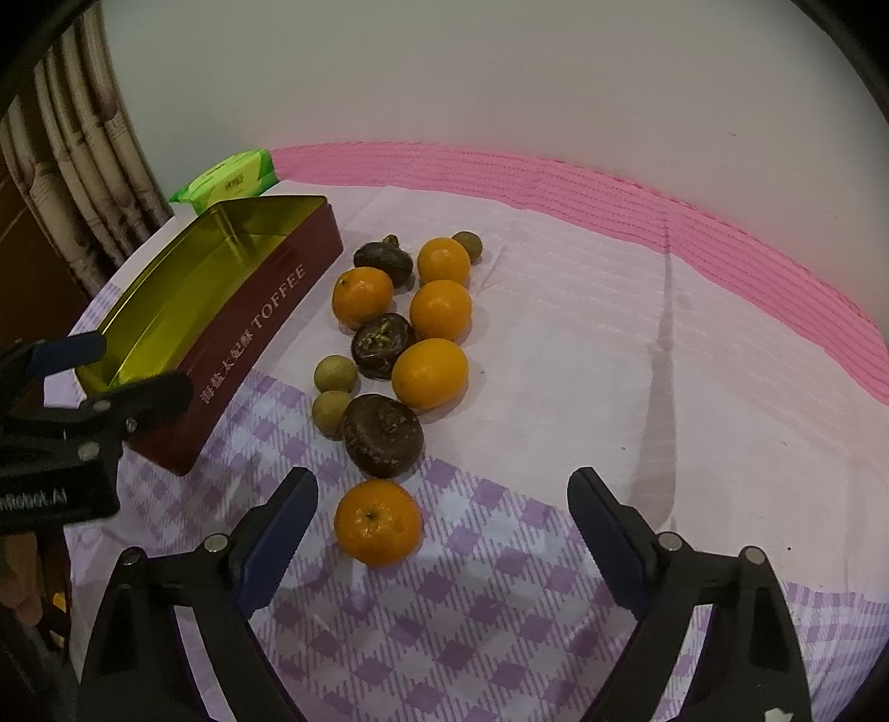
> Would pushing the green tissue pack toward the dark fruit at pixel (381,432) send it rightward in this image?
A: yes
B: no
A: yes
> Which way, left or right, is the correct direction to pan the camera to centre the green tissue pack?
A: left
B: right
A: left
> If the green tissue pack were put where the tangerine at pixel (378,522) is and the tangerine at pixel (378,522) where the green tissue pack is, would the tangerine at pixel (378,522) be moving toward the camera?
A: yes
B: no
B: no
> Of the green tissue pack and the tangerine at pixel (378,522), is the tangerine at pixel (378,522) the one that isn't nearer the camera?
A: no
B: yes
A: no
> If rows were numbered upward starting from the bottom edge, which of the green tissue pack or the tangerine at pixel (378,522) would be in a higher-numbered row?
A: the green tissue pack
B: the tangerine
A: the green tissue pack
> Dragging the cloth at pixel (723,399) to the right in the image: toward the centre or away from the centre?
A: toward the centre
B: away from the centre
B: away from the centre
